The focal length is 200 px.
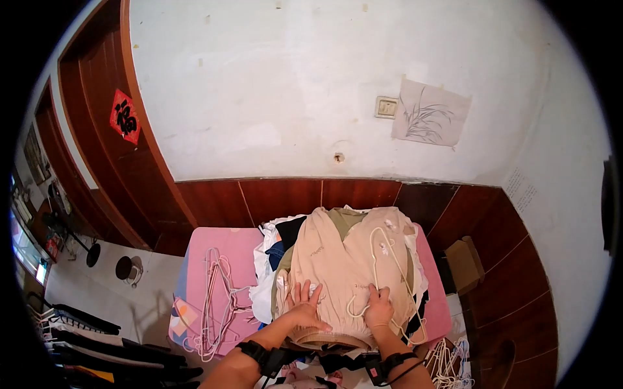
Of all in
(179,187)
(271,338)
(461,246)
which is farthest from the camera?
(461,246)

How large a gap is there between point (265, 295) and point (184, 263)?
0.484 metres

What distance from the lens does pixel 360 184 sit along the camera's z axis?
928 mm

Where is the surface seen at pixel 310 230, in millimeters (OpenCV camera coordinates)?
(-10, 88, 722)

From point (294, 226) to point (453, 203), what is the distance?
0.991 metres

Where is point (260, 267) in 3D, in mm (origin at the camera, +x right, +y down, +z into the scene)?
(-210, 240, 743)

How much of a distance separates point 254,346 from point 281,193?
0.705m

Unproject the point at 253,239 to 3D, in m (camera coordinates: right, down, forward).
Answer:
(-0.276, 0.154, 0.890)

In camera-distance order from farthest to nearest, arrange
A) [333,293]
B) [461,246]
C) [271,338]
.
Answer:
[461,246]
[333,293]
[271,338]

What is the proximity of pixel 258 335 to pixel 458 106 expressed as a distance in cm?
105.3

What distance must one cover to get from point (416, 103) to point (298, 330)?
0.884 meters

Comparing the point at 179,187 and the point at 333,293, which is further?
the point at 179,187

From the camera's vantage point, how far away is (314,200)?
3.168 feet

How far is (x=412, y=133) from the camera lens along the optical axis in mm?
717

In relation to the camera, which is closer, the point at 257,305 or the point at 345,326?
the point at 345,326

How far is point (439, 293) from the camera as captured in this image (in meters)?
0.650

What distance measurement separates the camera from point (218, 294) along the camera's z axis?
68.6 cm

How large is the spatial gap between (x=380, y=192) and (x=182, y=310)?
1.078m

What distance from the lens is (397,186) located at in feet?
3.117

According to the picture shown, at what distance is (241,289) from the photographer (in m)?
0.711

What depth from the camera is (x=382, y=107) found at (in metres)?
0.649

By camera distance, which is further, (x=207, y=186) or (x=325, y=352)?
(x=207, y=186)

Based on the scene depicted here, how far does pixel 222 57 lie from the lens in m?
0.495
